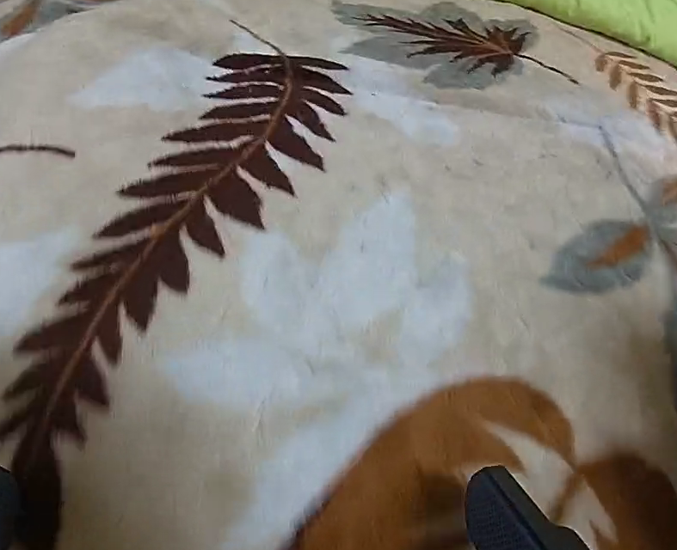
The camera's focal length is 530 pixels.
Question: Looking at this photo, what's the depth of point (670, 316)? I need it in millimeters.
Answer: 181 millimeters from the camera.

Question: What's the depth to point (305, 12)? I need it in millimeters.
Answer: Estimated at 290 millimeters.

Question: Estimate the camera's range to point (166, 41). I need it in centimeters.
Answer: Somewhere near 21.1 centimeters.

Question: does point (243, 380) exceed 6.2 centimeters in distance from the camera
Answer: yes

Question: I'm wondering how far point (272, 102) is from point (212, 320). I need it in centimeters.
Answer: Straight line: 11.3 centimeters.

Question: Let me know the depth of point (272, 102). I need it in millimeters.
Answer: It's roughly 212 millimeters from the lens.

